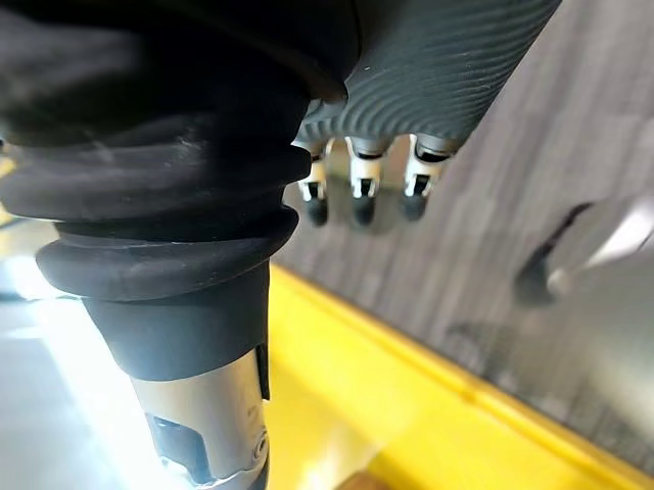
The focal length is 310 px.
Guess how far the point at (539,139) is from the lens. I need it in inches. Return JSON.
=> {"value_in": 20.5}
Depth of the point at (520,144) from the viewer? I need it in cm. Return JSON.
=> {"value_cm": 53.6}
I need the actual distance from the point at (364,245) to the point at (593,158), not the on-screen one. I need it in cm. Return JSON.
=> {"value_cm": 41.2}
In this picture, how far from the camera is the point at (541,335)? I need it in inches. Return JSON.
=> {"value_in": 19.9}
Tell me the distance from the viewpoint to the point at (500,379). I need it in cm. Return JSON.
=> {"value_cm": 53.4}
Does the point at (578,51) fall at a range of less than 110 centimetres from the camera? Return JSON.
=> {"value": true}
